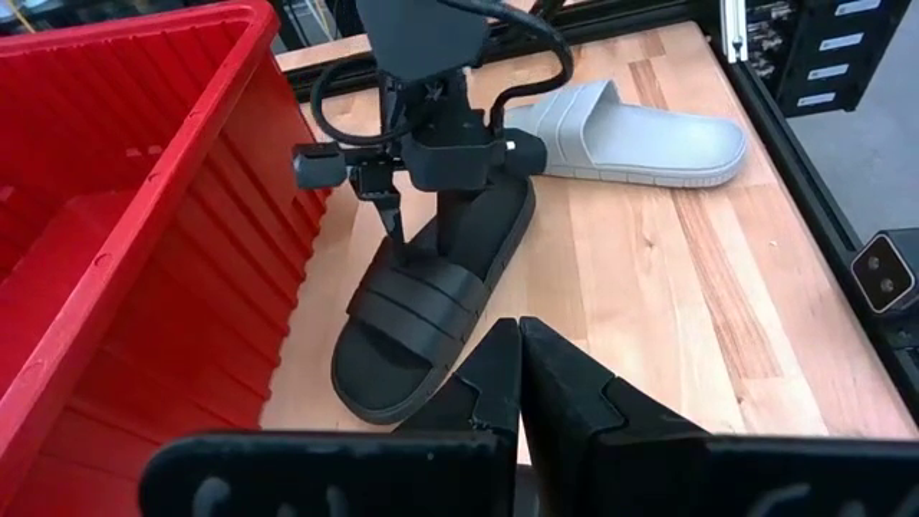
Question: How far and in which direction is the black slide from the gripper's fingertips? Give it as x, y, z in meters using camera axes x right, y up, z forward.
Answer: -0.044, -0.011, 0.254

